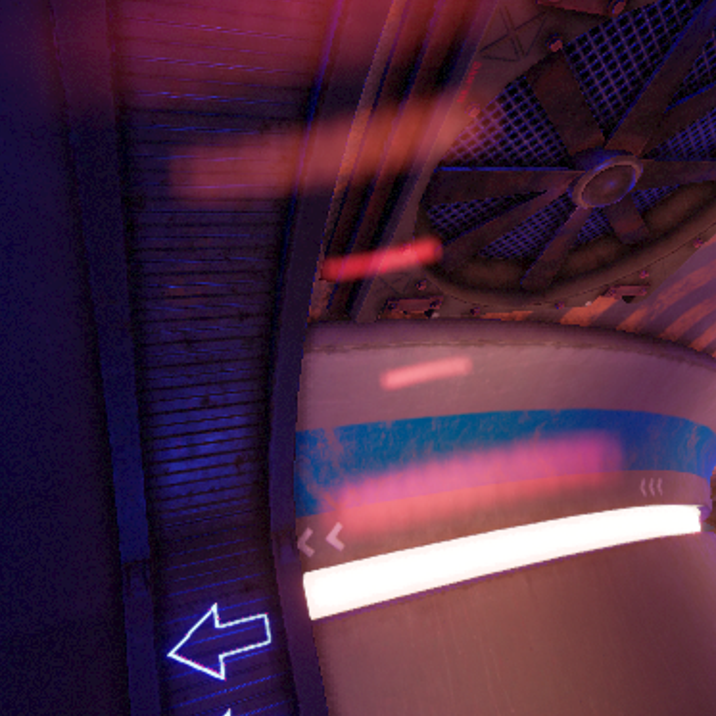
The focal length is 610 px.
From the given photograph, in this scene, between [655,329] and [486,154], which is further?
[655,329]

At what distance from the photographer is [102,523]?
932cm

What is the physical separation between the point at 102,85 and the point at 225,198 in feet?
6.18

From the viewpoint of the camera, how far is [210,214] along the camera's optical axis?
22.7ft

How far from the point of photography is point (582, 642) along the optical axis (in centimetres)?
1210

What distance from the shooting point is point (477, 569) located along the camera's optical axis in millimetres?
12301

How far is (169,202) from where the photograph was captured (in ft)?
21.8

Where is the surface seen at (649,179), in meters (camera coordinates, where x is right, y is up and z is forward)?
(3.81, 2.33, 7.57)

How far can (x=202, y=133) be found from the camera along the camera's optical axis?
19.8ft

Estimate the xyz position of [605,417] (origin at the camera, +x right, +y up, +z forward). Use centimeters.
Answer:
(577, -135, 1386)

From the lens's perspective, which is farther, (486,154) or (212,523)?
(212,523)

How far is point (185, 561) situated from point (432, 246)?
235 inches

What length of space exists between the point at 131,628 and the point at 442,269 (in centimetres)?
660

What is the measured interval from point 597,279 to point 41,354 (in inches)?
318

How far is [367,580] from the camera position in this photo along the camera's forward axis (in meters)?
11.3

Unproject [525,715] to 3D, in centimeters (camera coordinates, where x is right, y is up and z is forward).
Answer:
(294, -615, 1078)

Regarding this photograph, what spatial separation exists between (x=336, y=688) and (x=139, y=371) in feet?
19.3

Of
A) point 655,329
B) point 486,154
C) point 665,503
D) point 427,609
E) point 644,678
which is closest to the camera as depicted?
point 486,154

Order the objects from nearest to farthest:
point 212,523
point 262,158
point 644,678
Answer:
point 262,158 → point 212,523 → point 644,678

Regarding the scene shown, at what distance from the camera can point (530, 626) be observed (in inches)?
461

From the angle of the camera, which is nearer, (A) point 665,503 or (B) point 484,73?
(B) point 484,73

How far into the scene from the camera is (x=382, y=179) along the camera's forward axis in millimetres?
6620

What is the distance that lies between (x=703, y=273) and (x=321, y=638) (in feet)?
33.9
